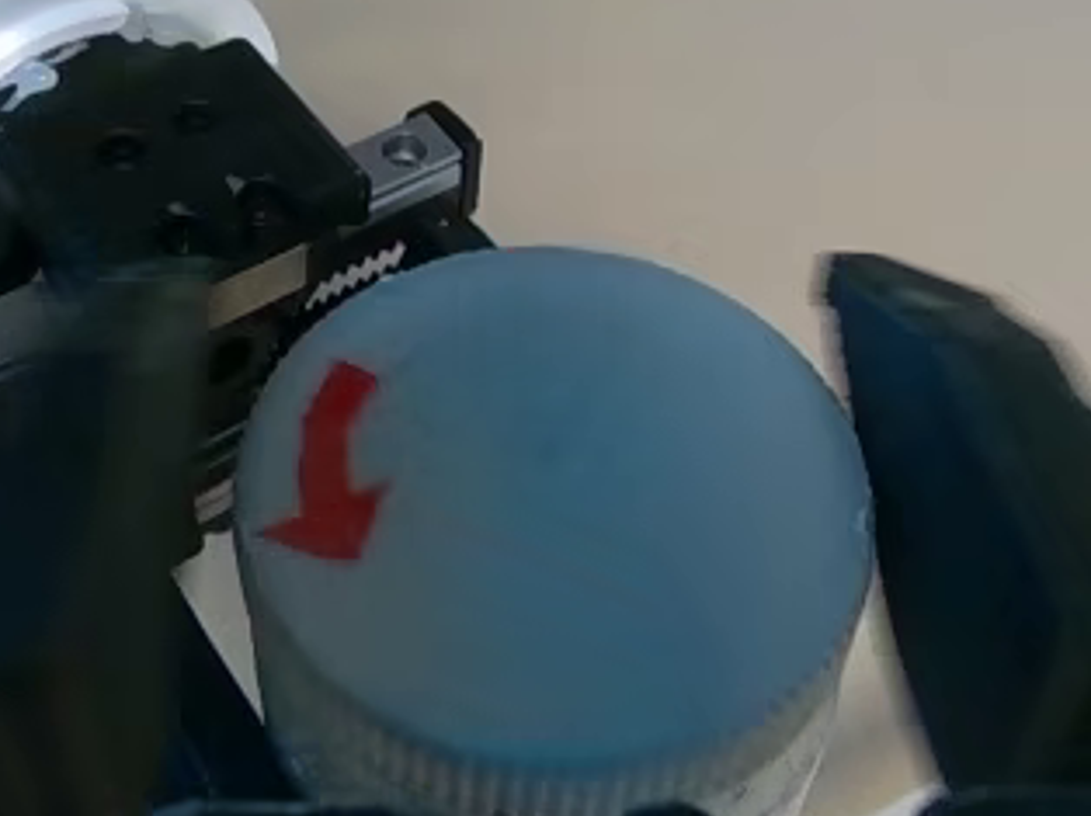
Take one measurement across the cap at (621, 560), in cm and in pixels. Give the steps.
Real size ~ 5.0 cm
Edge pixels: (238, 560), (873, 560)
Size in the image = 873 - 238 = 635 px
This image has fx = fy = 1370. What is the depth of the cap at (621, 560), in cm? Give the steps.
Distance from the camera = focal length * real size / size in the image = 1370 * 5.0 / 635 = 10.8 cm
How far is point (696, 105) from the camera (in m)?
0.432
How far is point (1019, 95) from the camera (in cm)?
42.8
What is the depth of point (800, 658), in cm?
9.9
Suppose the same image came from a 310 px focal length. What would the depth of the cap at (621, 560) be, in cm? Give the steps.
Distance from the camera = focal length * real size / size in the image = 310 * 5.0 / 635 = 2.4 cm
